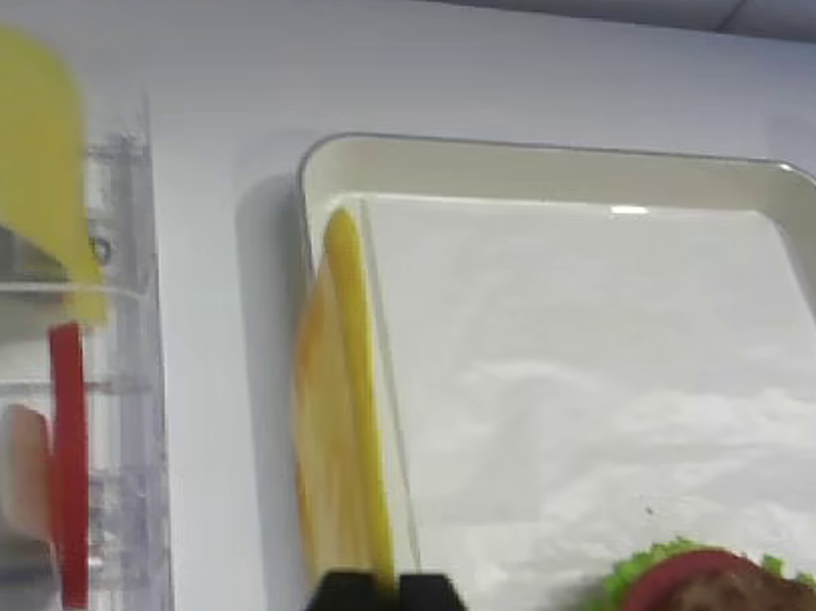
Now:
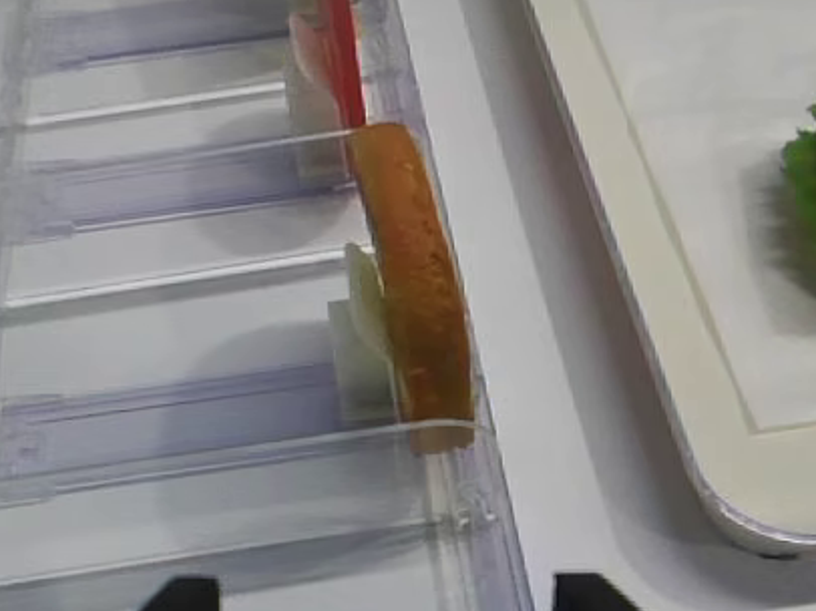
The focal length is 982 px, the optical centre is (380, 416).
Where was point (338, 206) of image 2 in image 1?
[38, 602]
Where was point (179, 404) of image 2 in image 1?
out of view
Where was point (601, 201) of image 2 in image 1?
out of view
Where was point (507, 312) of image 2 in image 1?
out of view
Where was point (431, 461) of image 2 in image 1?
out of view
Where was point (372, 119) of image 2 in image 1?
[101, 459]
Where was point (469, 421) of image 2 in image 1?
out of view
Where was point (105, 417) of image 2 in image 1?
out of view
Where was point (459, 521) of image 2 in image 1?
out of view
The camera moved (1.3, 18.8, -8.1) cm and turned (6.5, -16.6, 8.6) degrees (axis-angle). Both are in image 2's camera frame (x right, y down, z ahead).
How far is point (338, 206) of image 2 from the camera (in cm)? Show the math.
Match in image 1: (38, 602)
Lens distortion: small
With the camera's turn undone = (38, 602) rotated by (-6.5, 16.6, -8.6) degrees = (368, 735)
Shift in y = 735 − 206 = 529 px
Pixels from centre = 735 − 416 = 319 px
Depth = (focal length × move down − pixels from centre × move ahead) ÷ shift = (982 × 18.8 − 319 × (-8.1)) ÷ 529 = (18461.6 − (-2583.9)) ÷ 529 = 21045.5 ÷ 529 = 39.8 cm
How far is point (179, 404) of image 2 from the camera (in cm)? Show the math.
Match in image 1: out of view, so can't triangulate
Depth by eye ≈ 34.8 cm
